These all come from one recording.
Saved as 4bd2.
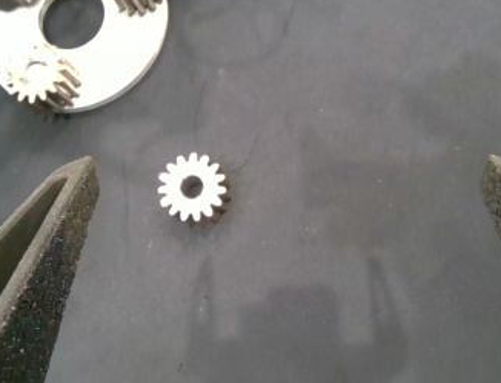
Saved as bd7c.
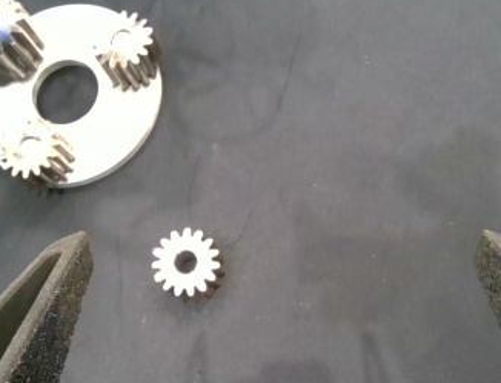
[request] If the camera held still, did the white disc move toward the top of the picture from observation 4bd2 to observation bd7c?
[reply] no
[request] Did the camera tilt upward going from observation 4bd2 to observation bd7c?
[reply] yes
